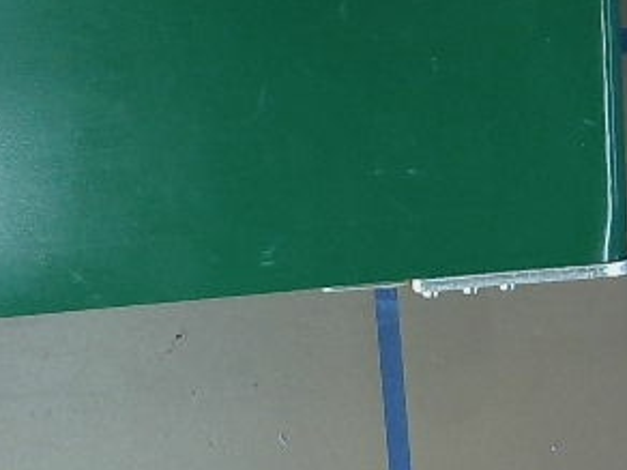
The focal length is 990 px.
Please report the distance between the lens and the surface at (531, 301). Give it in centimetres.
42.5 cm

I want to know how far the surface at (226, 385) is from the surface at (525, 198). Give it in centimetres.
16.8 cm

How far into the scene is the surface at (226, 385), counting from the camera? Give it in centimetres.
44.1 cm

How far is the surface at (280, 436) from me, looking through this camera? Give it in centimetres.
44.6 cm

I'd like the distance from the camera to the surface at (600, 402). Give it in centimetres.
43.5 cm

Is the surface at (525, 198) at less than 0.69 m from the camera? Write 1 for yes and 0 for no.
1

